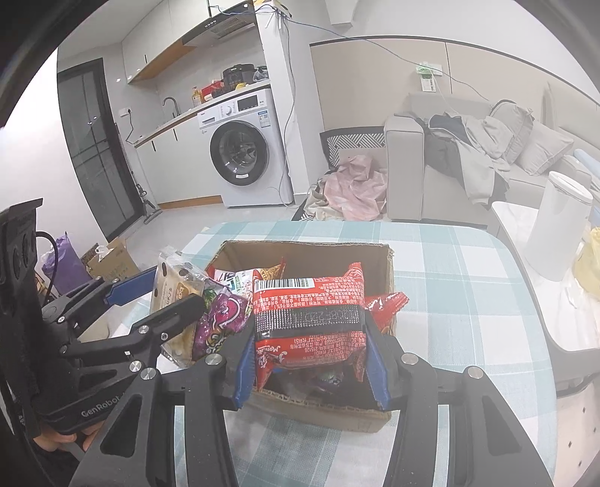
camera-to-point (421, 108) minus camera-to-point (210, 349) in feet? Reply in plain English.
Point (421, 108) is more remote from the camera than point (210, 349) by 4.4 feet.

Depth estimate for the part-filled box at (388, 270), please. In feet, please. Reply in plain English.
Relative to the camera, the part-filled box at (388, 270) sits at a depth of 0.6 feet.

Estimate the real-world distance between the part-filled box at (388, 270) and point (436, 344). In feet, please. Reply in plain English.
The 3D distance between the part-filled box at (388, 270) and point (436, 344) comes to 0.4 feet.

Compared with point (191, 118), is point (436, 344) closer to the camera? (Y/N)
Y.

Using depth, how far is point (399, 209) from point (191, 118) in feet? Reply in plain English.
The distance separating point (399, 209) and point (191, 118) is roughly 5.6 feet.

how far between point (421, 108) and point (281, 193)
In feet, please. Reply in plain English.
The actual distance between point (421, 108) and point (281, 193) is close to 4.7 feet.

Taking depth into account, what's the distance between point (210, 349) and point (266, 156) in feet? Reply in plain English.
Point (210, 349) and point (266, 156) are 5.1 feet apart.

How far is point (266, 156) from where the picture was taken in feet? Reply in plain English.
Point (266, 156) appears at a camera distance of 4.9 feet.

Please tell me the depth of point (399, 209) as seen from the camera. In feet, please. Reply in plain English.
Point (399, 209) sits 4.0 feet from the camera.

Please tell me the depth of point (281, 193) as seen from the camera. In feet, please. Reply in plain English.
In this image, the depth of point (281, 193) is roughly 5.6 feet.

